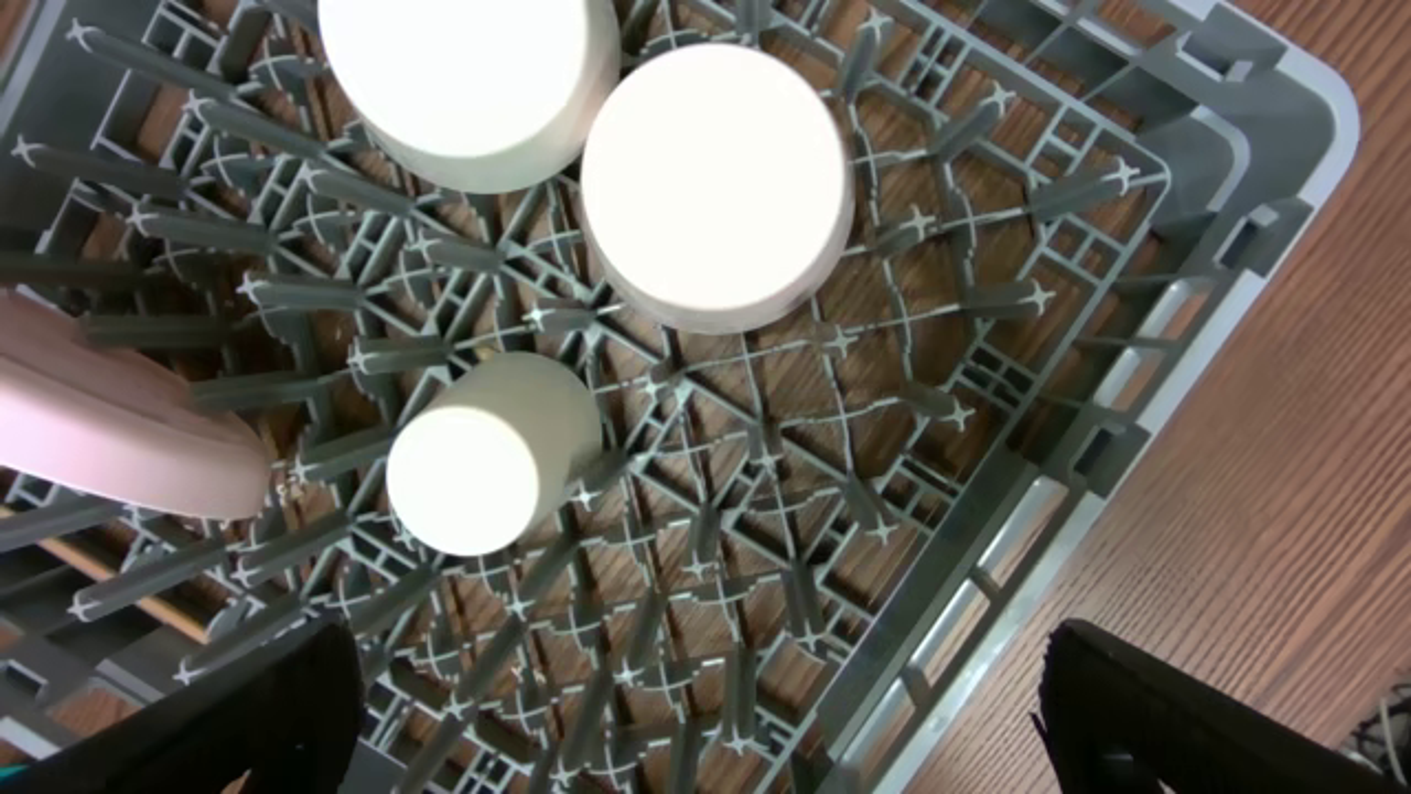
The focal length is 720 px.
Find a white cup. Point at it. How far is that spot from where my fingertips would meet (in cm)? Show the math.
Where the fingertips would meet: at (697, 657), depth ≈ 9.5 cm
White cup: at (492, 451), depth ≈ 25.7 cm
Ahead = object depth - fingertip depth = 25.7 - 9.5 = 16.2 cm
Right of the fingertips ≈ -7.4 cm
Down from the fingertips ≈ -1.4 cm
Total distance = sqrt(ahead^2 + right^2 + down^2) = sqrt(16.2^2 + (-7.4)^2 + (-1.4)^2) = 17.9 cm
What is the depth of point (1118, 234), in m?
0.335
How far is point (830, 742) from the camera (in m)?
0.326
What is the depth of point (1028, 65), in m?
0.330
